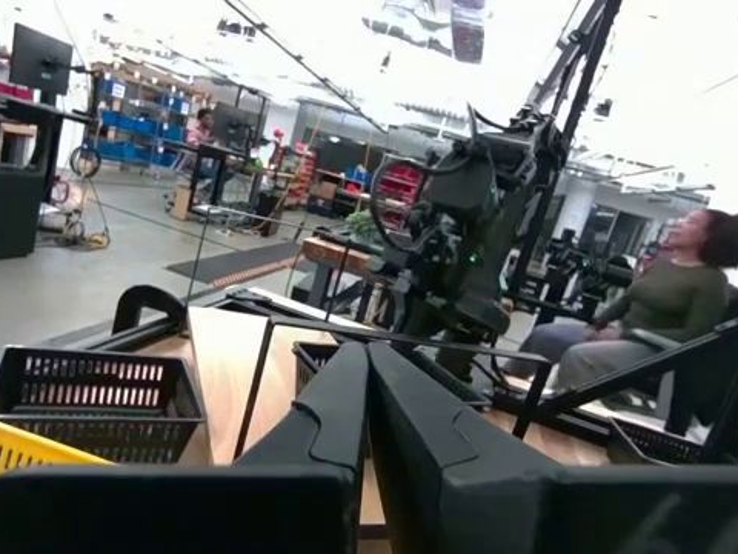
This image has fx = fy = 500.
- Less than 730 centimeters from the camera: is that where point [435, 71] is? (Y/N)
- Y.
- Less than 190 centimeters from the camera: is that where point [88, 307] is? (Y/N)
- N.
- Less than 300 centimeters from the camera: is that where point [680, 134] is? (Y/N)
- N.
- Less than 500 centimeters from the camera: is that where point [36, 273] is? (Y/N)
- Y.
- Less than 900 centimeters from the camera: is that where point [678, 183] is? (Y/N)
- Y.
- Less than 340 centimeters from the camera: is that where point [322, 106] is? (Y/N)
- N.
